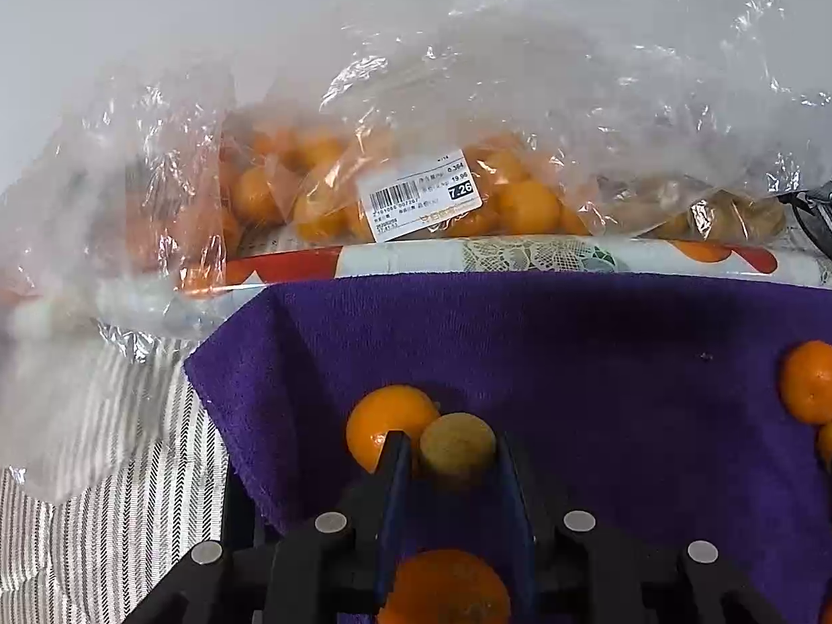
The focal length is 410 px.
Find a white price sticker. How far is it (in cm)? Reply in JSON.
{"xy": [420, 202], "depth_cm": 19.6}
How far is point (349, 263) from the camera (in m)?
0.166
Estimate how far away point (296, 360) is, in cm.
14.7
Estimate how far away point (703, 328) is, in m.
0.173
